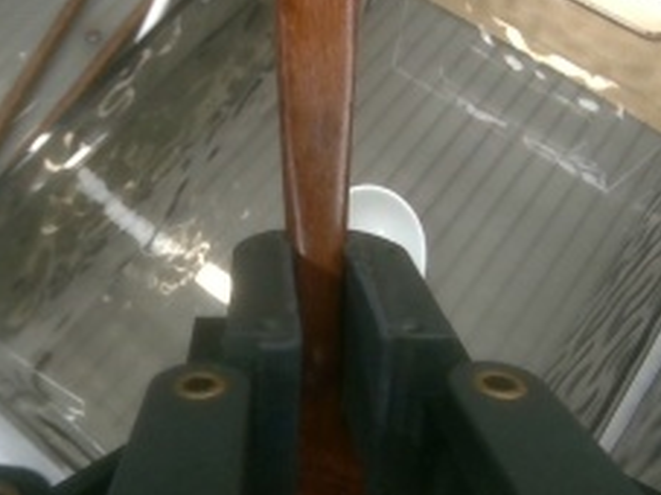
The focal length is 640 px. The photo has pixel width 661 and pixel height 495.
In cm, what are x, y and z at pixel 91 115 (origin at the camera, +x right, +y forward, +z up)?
(-7.3, 18.6, 4.1)

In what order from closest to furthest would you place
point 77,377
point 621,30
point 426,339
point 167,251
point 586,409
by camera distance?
1. point 426,339
2. point 586,409
3. point 77,377
4. point 167,251
5. point 621,30

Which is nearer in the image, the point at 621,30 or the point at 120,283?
the point at 120,283

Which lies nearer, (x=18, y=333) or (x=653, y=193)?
(x=18, y=333)

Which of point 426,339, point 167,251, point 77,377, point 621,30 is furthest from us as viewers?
point 621,30

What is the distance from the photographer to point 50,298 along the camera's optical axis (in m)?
0.23

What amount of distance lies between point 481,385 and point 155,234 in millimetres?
199

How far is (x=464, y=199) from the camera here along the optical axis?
0.879 ft

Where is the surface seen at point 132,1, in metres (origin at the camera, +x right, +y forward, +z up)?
(-0.096, 0.295, 0.119)

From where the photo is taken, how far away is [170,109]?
22.5cm

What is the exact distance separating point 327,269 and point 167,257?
167mm

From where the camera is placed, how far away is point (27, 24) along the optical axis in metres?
0.29

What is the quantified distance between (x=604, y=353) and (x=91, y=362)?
0.17m

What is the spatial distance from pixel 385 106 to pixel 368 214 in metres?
0.07

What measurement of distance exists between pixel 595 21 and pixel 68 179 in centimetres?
22.4

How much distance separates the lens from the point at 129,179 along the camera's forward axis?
22.7cm

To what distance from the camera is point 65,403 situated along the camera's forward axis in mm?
222

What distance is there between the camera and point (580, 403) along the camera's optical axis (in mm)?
183

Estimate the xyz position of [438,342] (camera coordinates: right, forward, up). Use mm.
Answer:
(12, 77, -11)

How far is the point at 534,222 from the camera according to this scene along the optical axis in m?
0.27

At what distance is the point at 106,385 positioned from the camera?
0.23 m

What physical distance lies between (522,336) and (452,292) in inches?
1.17
